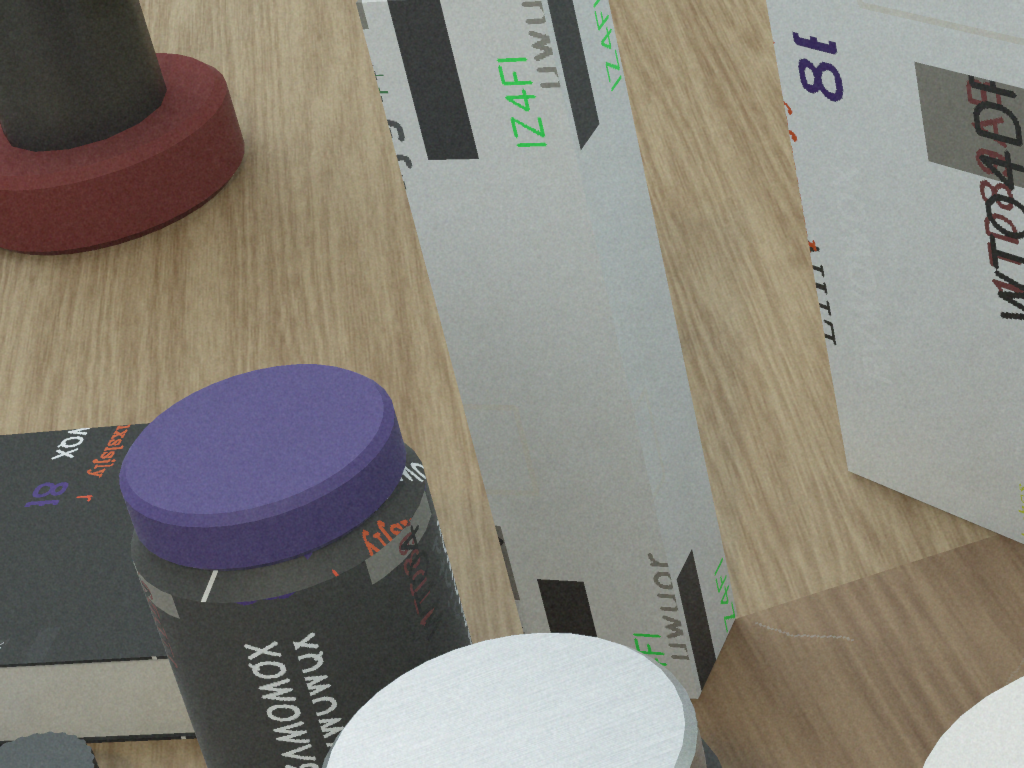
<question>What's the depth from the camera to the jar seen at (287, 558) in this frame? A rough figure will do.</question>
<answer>~53 centimeters.</answer>
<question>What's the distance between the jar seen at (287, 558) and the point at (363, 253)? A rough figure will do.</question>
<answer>~39 centimeters.</answer>
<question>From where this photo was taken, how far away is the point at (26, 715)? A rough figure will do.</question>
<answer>~69 centimeters.</answer>
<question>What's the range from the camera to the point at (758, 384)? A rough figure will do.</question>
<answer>~77 centimeters.</answer>
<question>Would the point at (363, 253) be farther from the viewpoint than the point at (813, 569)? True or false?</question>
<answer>True.</answer>
